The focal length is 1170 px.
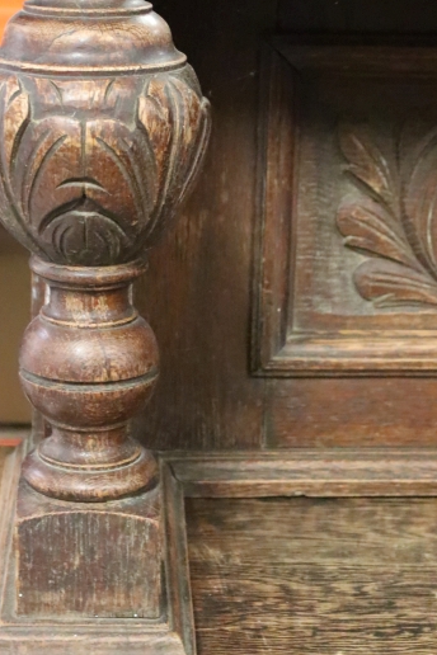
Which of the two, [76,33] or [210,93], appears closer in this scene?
[76,33]

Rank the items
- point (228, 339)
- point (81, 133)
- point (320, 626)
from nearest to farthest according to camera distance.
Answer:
point (81, 133) → point (320, 626) → point (228, 339)

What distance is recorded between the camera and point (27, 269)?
4.62 feet

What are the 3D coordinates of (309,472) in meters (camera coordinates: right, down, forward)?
(0.08, 0.12, 1.01)

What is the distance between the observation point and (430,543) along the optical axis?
948 mm

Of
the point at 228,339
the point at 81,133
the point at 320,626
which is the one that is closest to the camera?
the point at 81,133

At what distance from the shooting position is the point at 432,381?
102cm

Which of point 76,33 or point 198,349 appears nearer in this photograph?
point 76,33

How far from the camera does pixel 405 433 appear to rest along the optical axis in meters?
1.04

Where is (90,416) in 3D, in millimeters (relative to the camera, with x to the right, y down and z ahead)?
(-80, 56, 736)

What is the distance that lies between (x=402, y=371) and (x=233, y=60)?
1.00ft

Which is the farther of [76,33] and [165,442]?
[165,442]

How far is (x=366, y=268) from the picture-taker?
101 cm

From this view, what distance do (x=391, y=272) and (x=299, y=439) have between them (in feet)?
0.55

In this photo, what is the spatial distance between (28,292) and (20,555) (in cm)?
69

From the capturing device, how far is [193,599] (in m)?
0.86

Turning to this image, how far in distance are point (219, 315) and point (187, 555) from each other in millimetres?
207

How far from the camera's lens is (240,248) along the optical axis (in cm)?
97

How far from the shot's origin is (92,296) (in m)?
0.72

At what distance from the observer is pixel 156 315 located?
0.98 m

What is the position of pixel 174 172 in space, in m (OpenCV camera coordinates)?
(-0.03, -0.09, 0.68)

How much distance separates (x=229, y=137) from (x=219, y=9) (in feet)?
0.33

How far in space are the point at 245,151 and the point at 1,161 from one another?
317mm
